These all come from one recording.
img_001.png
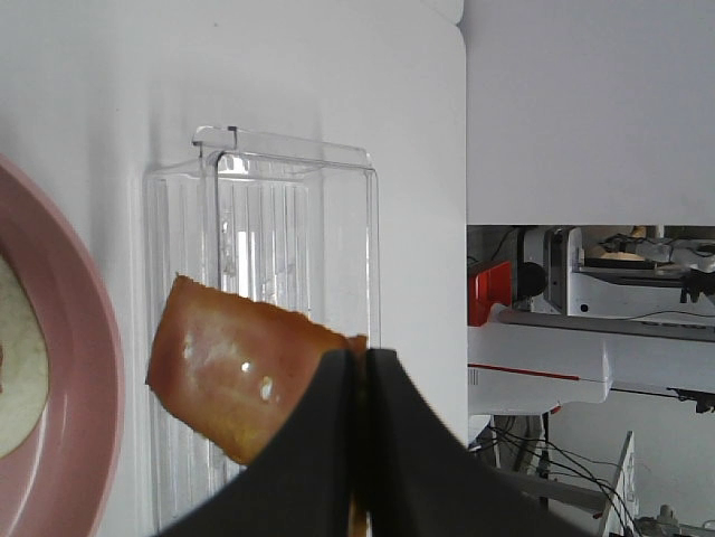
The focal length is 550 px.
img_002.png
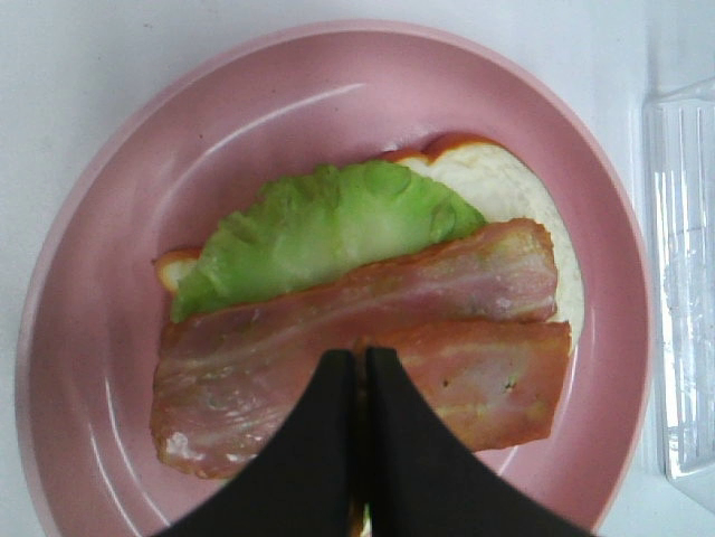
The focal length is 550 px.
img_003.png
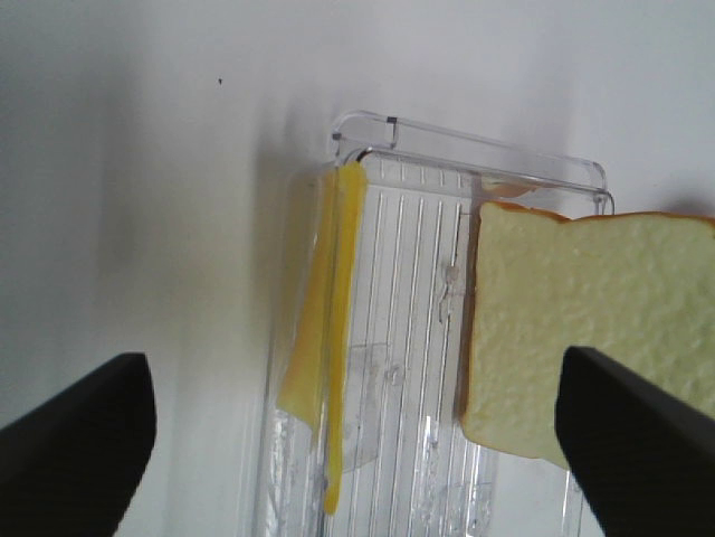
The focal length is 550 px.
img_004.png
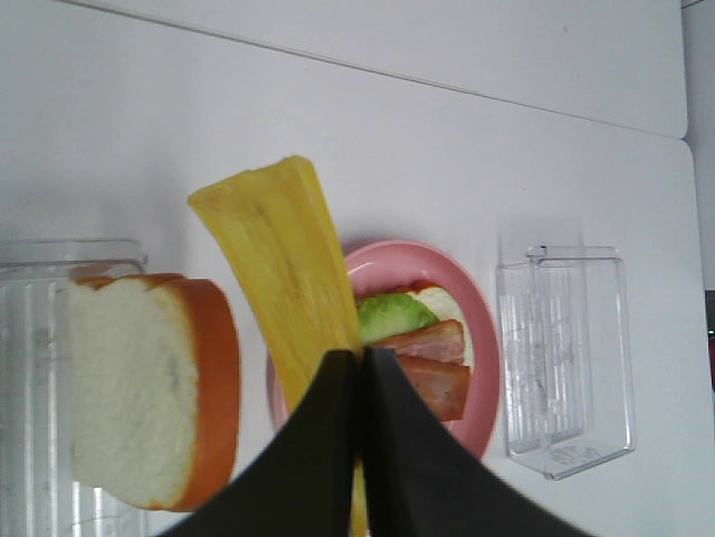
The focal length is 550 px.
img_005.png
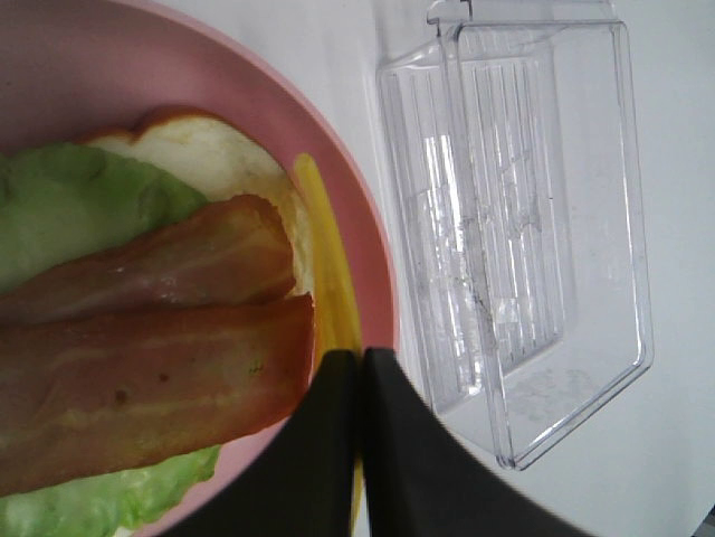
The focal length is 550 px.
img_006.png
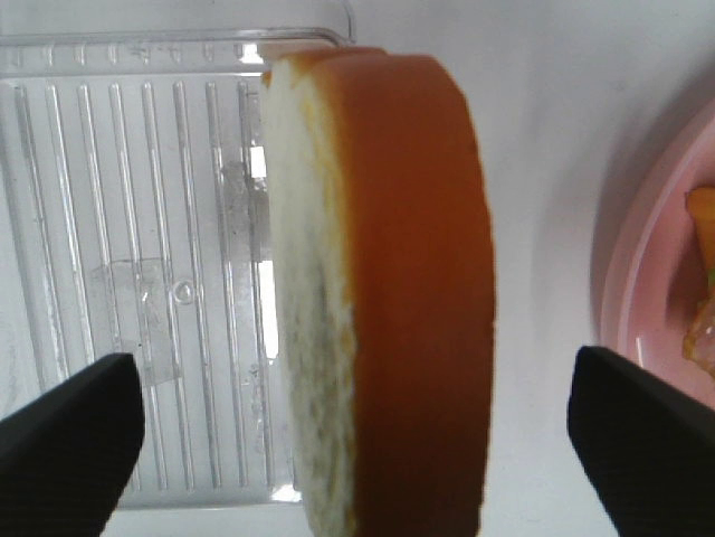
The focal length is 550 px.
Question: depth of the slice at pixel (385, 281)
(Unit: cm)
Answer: around 7.3 cm

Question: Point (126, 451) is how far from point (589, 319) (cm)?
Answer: around 17.5 cm

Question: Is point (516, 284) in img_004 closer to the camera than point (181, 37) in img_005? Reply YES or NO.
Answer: NO

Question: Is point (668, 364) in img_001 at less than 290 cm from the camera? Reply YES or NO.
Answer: YES

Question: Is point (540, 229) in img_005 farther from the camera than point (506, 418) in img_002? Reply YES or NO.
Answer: YES

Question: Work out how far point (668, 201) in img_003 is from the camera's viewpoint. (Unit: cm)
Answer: around 35.7 cm

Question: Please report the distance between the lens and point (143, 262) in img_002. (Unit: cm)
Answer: around 16.8 cm

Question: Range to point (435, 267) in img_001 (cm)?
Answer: around 53.3 cm

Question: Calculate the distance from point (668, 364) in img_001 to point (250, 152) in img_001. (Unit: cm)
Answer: around 160.4 cm

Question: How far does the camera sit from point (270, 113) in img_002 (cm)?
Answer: around 17.5 cm

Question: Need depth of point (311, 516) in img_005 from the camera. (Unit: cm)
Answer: around 6.3 cm

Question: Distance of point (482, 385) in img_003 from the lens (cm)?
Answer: around 24.6 cm

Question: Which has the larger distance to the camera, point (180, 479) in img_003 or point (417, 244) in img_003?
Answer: point (417, 244) in img_003

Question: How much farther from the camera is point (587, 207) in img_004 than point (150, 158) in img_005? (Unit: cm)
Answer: 44.8 cm

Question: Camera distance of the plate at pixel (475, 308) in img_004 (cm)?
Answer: around 46.4 cm

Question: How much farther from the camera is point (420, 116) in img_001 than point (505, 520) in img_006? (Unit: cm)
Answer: 26.3 cm

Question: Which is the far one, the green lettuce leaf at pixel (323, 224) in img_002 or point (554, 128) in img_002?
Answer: point (554, 128) in img_002

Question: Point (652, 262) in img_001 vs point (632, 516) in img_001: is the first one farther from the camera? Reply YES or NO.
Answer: YES

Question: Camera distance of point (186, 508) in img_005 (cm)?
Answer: around 19.1 cm

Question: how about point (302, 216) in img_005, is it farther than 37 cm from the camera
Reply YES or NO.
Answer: NO

